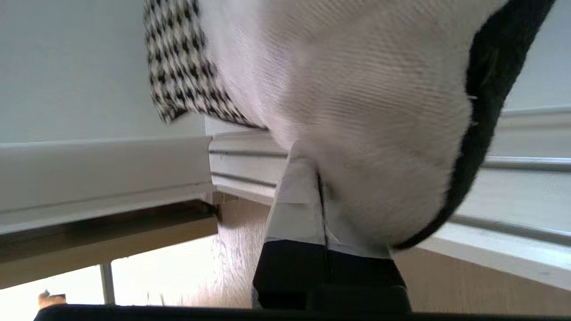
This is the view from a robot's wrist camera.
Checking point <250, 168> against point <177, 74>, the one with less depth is point <177, 74>.
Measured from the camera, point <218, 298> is 769 mm away.
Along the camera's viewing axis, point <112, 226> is 588 mm out.
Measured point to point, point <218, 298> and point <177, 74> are 679 mm apart.
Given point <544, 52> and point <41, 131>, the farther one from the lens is point <41, 131>.
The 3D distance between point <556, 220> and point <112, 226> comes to 675 mm.
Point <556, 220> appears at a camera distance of 160 mm.
